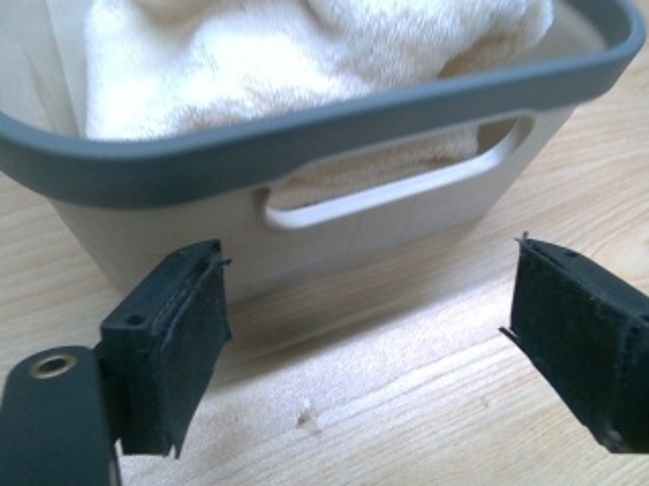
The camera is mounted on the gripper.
range to the point at (374, 450)	14.2 centimetres
lens-to-towel seen at (299, 49) distance	13.1 centimetres
direct distance the towel seen at (299, 49)–the basin seen at (199, 169)	6.5 centimetres
